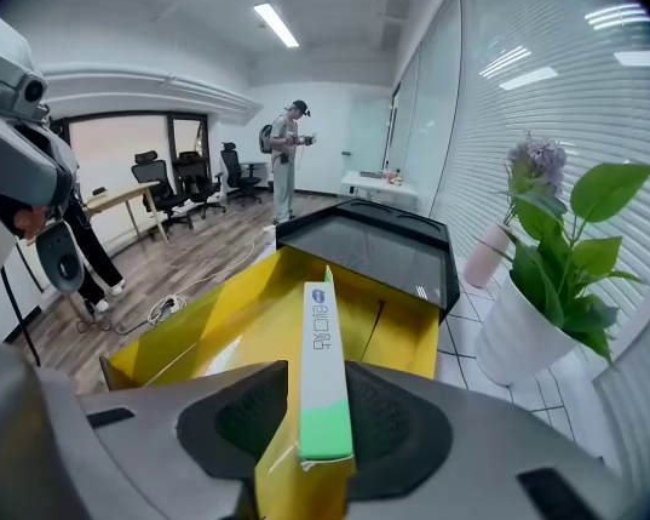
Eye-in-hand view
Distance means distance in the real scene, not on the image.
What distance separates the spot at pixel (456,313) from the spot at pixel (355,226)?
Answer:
0.202 meters
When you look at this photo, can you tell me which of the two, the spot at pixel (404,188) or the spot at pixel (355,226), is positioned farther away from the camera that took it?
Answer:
the spot at pixel (404,188)
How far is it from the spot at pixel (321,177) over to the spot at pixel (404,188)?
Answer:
2.787 meters
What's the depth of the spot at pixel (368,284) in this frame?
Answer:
0.225 meters
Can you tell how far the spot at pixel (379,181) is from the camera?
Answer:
1.631 meters
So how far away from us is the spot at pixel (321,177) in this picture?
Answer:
3.859 meters
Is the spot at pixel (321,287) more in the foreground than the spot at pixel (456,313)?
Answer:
yes
